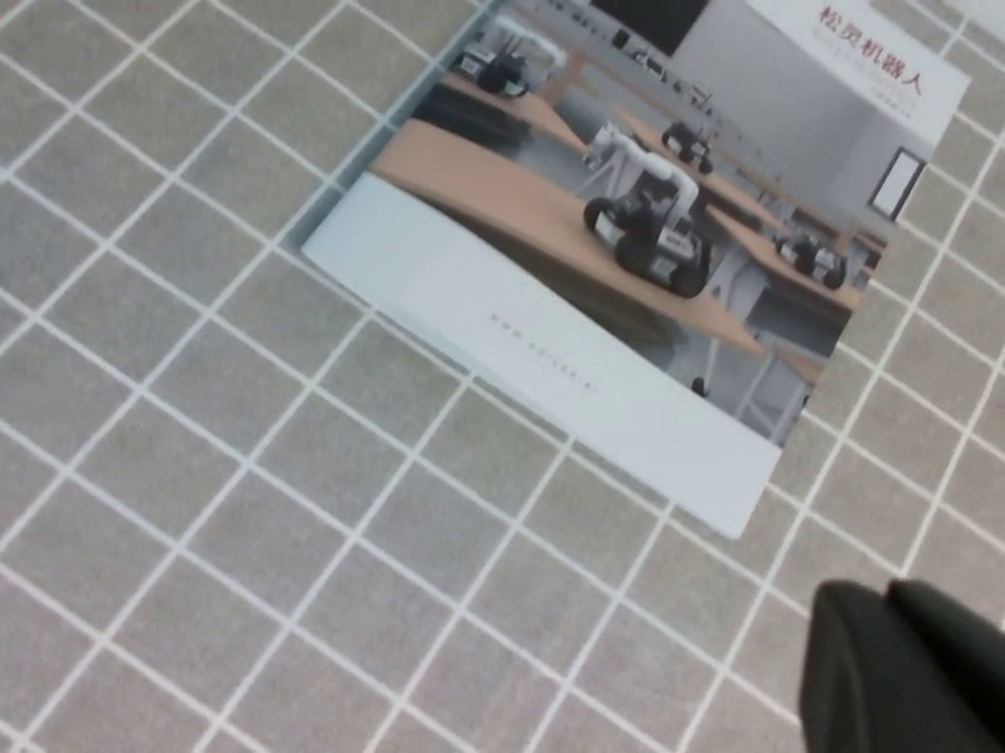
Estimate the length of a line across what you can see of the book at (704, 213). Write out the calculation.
Physical size ≈ 21.5 cm
Opposite edges: (446, 56), (857, 307)
Size in pixels = √((857 - 446)² + (307 - 56)²) = 482 px
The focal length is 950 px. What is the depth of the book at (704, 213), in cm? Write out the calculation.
Depth = focal length × physical size / size in pixels = 950 × 21.5 / 482 = 42.4 cm
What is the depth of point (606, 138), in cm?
41.7
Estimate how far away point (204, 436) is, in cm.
35.3
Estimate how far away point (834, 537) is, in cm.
39.2
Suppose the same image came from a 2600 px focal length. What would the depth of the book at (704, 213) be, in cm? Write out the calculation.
Depth = focal length × physical size / size in pixels = 2600 × 21.5 / 482 = 116.0 cm
